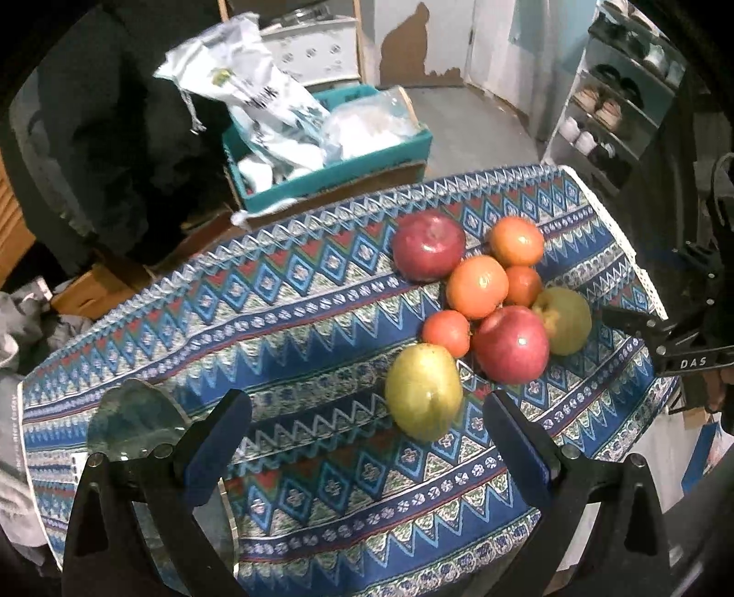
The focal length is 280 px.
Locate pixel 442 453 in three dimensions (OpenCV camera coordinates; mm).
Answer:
(68, 126, 219)

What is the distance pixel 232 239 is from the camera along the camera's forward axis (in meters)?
0.287

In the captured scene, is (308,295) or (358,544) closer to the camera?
(358,544)

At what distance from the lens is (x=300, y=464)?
203mm

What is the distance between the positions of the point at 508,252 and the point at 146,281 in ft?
3.049

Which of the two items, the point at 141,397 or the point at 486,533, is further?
the point at 141,397

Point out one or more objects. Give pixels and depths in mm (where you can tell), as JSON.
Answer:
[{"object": "glass bowl", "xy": [133, 423]}, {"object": "teal crate", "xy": [330, 156], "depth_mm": 428}, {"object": "patterned blue tablecloth", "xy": [298, 331], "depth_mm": 260}, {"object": "shoe shelf", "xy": [610, 106]}]

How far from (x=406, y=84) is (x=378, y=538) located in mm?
1820

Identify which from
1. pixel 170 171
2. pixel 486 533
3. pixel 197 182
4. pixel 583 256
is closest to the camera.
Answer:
pixel 486 533

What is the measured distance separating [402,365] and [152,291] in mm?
302

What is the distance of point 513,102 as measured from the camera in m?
1.109

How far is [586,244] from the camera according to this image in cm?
30.8

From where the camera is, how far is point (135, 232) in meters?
0.378

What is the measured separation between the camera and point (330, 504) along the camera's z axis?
188 mm

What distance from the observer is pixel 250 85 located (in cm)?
33.4

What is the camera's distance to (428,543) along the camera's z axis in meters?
0.172

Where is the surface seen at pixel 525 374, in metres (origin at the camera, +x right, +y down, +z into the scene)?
(0.132, 0.053, 0.201)

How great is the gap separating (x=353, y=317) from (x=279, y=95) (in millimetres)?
451
